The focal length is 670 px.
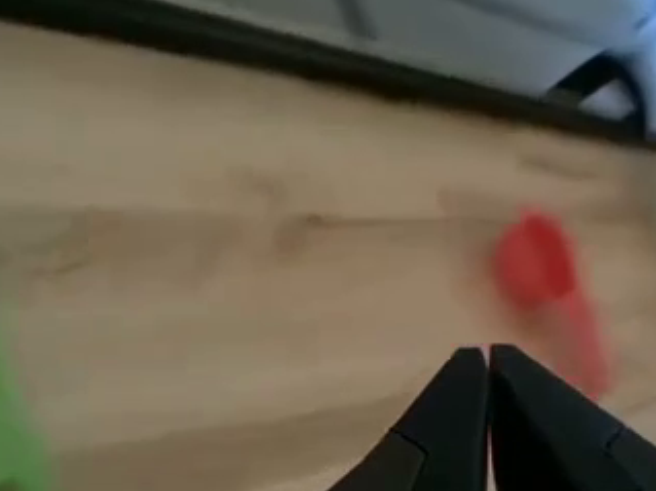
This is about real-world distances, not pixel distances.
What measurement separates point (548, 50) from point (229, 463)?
2.955m

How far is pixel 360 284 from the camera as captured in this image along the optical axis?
1.187ft

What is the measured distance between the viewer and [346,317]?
1.132 ft

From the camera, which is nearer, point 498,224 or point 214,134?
point 214,134

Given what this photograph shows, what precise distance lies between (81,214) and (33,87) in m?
0.067

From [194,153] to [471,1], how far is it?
2.692m

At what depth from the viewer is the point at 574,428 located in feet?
0.233

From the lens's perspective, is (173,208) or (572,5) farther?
(572,5)

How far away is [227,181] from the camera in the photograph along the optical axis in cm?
35.1

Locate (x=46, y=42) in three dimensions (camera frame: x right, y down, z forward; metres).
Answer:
(-0.131, -0.096, 0.338)

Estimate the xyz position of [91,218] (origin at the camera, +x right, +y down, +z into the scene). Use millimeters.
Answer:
(-100, -11, 302)

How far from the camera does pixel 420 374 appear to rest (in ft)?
1.151

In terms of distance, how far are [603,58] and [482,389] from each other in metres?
0.657

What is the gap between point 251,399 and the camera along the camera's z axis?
0.295 m

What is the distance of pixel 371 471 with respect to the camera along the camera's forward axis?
6.5 centimetres

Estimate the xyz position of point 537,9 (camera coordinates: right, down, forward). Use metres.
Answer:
(0.993, -1.120, 3.056)

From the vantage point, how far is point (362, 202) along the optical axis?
0.397 meters

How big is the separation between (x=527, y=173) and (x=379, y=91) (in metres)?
0.144

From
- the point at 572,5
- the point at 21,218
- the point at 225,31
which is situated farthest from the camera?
the point at 572,5

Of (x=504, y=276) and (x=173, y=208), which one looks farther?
(x=504, y=276)

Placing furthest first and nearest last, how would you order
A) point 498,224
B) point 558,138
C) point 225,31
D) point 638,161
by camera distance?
1. point 638,161
2. point 558,138
3. point 498,224
4. point 225,31

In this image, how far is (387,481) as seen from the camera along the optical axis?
6.2cm

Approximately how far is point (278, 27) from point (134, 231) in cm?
17.7
